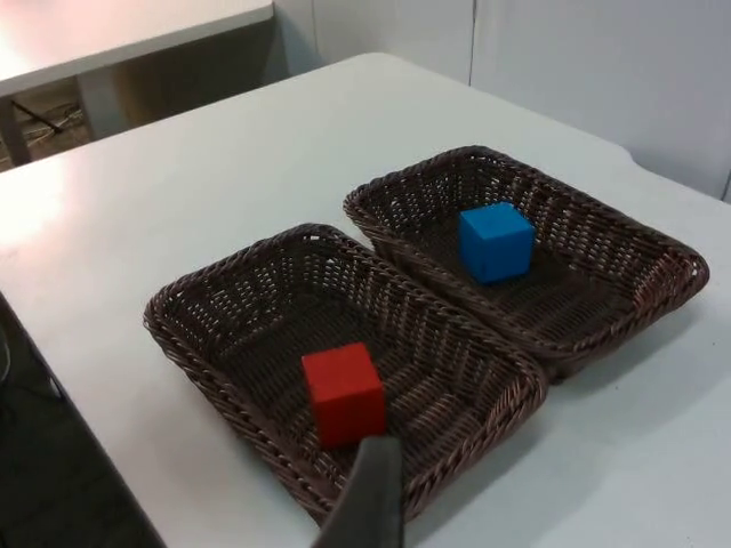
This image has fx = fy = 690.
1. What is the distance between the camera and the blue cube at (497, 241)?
24.1 in
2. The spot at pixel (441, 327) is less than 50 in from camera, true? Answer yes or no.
Yes
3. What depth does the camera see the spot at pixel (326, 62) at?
51.3 in
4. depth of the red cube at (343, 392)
19.0 in
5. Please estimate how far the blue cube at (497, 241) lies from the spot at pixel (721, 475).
9.8 in
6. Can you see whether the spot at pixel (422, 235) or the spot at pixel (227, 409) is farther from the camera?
The spot at pixel (422, 235)
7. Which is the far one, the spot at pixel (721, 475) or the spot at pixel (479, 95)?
The spot at pixel (479, 95)
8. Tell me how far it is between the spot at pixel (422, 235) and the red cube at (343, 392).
10.7 in
